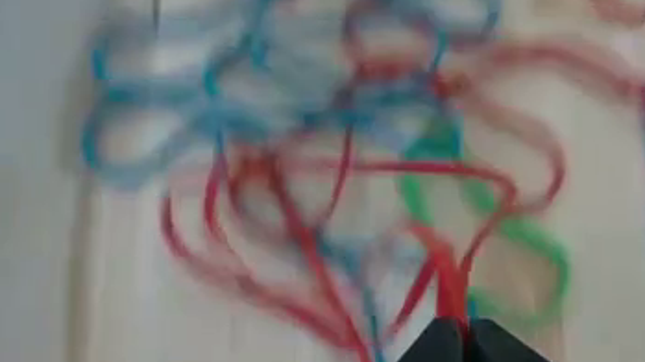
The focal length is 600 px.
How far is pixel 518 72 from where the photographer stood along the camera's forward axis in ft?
0.703

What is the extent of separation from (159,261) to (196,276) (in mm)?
11

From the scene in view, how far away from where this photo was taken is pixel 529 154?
20.2 centimetres

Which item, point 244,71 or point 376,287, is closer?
point 376,287

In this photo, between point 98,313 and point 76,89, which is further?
point 76,89

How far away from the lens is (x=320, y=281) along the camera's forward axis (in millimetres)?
177

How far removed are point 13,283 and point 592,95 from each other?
0.196 m

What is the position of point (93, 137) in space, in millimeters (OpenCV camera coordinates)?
(-65, -12, 187)

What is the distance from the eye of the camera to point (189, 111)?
193mm

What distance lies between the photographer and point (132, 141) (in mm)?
188

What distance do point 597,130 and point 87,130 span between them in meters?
0.169

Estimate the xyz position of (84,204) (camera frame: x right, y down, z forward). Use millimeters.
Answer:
(-66, 7, 179)

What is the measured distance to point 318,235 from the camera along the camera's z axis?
18.2cm

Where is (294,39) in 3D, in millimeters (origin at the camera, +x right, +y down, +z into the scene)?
(-8, -46, 207)

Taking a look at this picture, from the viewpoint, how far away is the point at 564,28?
0.225m

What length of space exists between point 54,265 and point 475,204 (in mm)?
125

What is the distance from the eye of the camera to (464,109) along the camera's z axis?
0.673ft

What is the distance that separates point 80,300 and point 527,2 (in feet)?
0.604

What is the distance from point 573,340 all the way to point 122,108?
0.157 metres

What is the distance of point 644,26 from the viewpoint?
23.1cm
